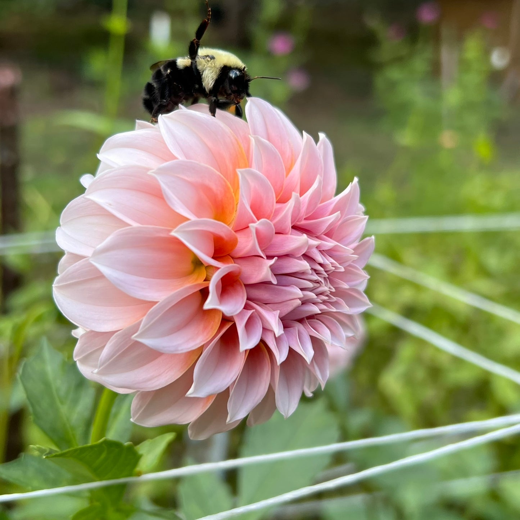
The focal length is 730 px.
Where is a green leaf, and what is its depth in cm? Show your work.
Location: (57, 397)
Opposite edges: (38, 349), (78, 445)
Size in pixels = √((78 − 38)² + (445 − 349)²) = 104 px
Physical size ≈ 2.8 cm
Depth = focal length × physical size / size in pixels = 730 × 2.8 / 104 = 19.7 cm
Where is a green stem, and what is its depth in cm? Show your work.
Location: (102, 415)
Opposite edges: (94, 442), (110, 390)
Size in pixels = √((110 − 94)² + (442 − 390)²) = 54 px
Physical size ≈ 1.4 cm
Depth = focal length × physical size / size in pixels = 730 × 1.4 / 54 = 18.9 cm
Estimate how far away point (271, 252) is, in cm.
16.7
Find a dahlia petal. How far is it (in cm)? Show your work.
Location: (148, 262)
Opposite edges: (93, 252), (205, 272)
Size in pixels = √((205 − 93)² + (272 − 252)²) = 114 px
Physical size ≈ 2.5 cm
Depth = focal length × physical size / size in pixels = 730 × 2.5 / 114 = 16.0 cm
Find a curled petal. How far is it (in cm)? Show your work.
Location: (180, 322)
Opposite edges: (141, 342), (213, 309)
Size in pixels = √((213 − 141)² + (342 − 309)²) = 79 px
Physical size ≈ 1.7 cm
Depth = focal length × physical size / size in pixels = 730 × 1.7 / 79 = 15.7 cm
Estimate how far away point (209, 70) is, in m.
0.214
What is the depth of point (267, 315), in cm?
16.3
